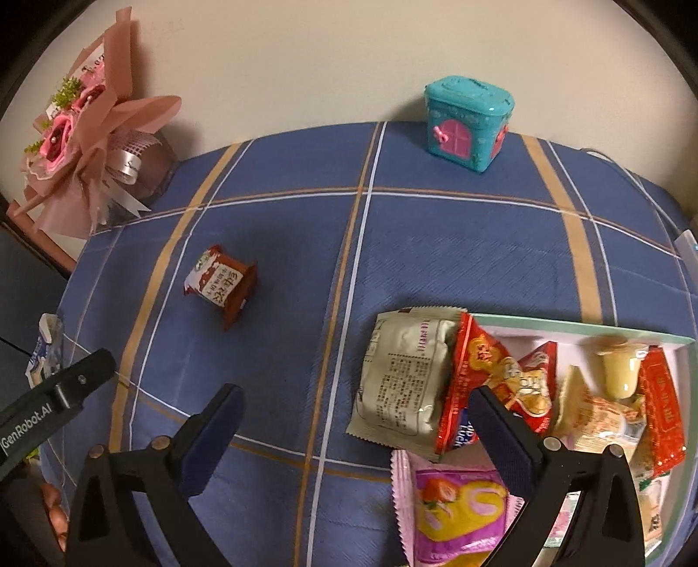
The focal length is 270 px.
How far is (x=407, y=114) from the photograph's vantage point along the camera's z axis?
0.948ft

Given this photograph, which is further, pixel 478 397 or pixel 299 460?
pixel 299 460

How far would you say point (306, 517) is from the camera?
140 mm

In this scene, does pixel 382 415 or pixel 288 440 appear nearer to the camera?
pixel 382 415

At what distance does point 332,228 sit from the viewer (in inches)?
9.00

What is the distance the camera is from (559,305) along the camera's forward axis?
0.167 m

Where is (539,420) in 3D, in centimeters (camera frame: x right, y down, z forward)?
(9.9, 6.0, 10.8)

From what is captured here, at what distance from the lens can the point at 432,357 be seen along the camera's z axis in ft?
0.453

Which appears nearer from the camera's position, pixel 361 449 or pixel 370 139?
pixel 361 449

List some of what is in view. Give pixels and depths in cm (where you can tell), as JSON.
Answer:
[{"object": "small yellow jelly cup", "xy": [622, 371]}, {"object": "teal toy house", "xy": [469, 122], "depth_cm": 18.9}, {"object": "shallow pale tray", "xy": [567, 325], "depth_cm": 13.7}, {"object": "pink paper bouquet", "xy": [83, 140]}]

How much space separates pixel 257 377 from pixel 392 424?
0.349 ft

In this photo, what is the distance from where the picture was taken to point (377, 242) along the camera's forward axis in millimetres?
215

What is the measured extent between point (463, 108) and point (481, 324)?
193 millimetres

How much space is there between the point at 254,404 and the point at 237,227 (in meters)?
0.179

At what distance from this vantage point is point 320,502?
14.4 centimetres

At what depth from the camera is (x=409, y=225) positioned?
0.713 feet

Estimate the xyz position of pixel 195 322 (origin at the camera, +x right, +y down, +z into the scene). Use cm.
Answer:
(-14.6, 1.4, 21.7)

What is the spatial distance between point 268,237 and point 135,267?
221 millimetres
